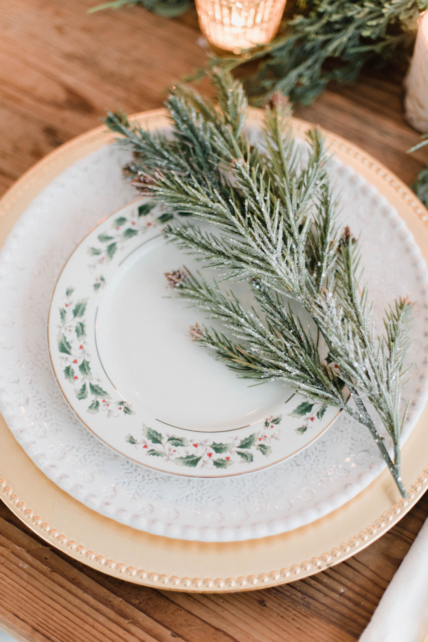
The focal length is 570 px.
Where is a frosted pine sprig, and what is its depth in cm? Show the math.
Pixel: (272, 255)
Opposite edges: (173, 95), (404, 496)
Span in pixels = sqrt((404 - 173)^2 + (496 - 95)^2) = 463 px
True span: about 29.0 cm
Depth = focal length * true span / span in pixels = 570 * 29.0 / 463 = 35.7 cm
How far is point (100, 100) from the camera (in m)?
0.497
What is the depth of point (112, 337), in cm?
38.9
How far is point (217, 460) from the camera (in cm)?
34.5
